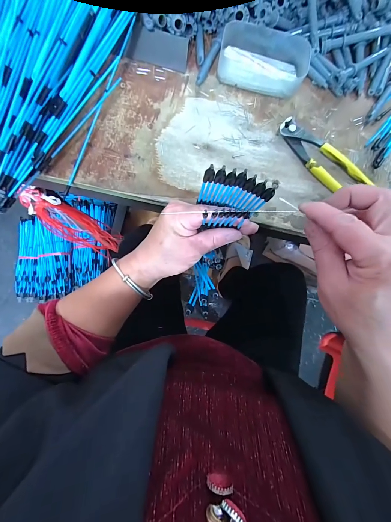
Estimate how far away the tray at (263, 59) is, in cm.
33.8
